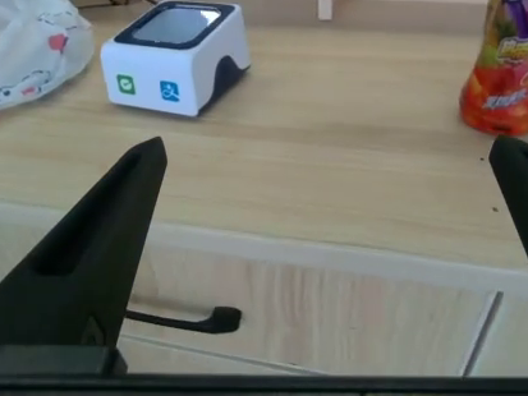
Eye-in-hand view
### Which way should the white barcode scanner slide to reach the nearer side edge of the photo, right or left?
left

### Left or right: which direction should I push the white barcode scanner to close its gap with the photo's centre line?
right

